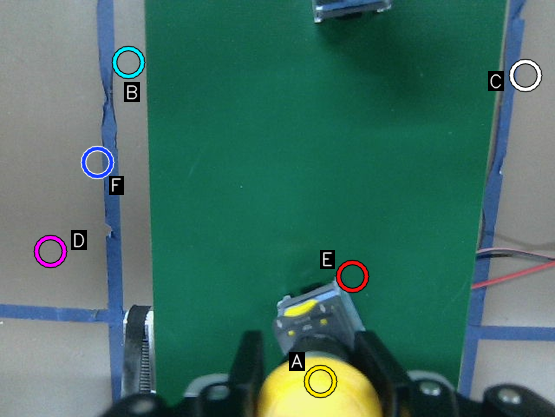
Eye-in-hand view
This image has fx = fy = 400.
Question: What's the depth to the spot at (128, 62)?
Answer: Roughly 23.9 cm.

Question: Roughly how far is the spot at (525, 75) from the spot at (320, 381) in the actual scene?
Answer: approx 21.8 cm

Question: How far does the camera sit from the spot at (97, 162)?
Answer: Around 25.0 cm.

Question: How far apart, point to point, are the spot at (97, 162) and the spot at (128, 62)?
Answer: Close to 6.3 cm.

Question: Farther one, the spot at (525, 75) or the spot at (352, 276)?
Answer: The spot at (525, 75) is farther.

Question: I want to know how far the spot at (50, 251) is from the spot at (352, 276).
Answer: About 19.9 cm apart.

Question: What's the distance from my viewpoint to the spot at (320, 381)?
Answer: The spot at (320, 381) sits about 11.5 cm away.

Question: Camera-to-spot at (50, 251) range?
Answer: Close to 26.1 cm.

